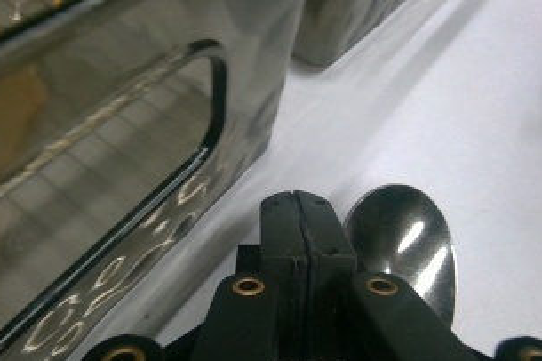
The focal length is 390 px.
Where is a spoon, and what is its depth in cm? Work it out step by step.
Pixel: (395, 224)
Endpoints: (354, 206), (455, 272)
Size in pixels = √((455 − 354)² + (272 − 206)²) = 121 px
True size ≈ 2.8 cm
Distance from the camera = focal length × true size / size in pixels = 390 × 2.8 / 121 = 9.0 cm
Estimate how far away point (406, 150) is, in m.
0.137
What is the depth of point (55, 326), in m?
0.076
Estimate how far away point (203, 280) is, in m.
0.105
